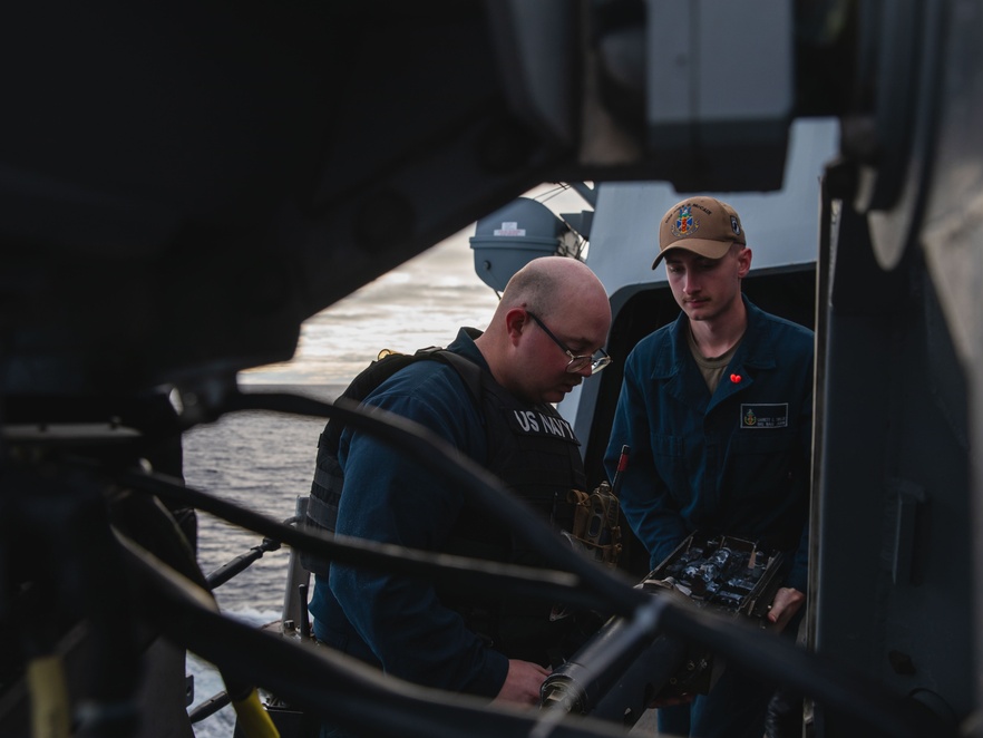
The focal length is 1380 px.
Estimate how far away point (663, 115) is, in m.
1.412
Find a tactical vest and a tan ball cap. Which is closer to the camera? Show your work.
Tactical vest: at (478, 531), depth: about 244.9 cm
Tan ball cap: at (699, 229), depth: about 308.8 cm
Comparison: 244.9 < 308.8
Answer: tactical vest
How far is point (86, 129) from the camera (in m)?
1.453
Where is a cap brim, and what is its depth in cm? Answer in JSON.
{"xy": [697, 249], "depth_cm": 306.4}
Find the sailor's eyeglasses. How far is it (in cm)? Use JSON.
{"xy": [575, 358], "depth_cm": 264.9}
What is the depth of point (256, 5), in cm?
154.1
